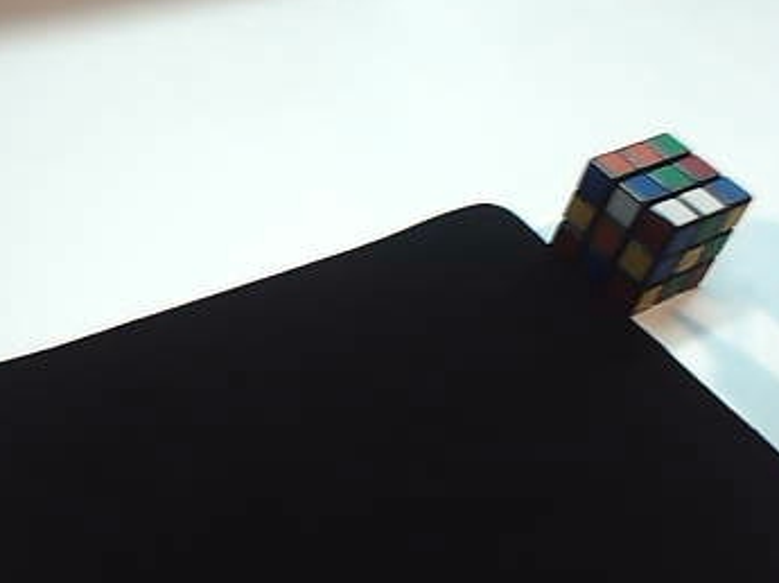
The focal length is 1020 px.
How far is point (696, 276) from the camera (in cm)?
51.9
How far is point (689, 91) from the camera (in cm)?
66.2
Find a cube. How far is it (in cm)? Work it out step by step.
Position in the image: (651, 215)
Opposite edges: (597, 285), (694, 157)
Size in pixels = sqrt((694 - 597)**2 + (285 - 157)**2) = 161 px
Actual size ~ 7.6 cm
Depth = focal length * actual size / size in pixels = 1020 * 7.6 / 161 = 48.1 cm
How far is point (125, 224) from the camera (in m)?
0.503
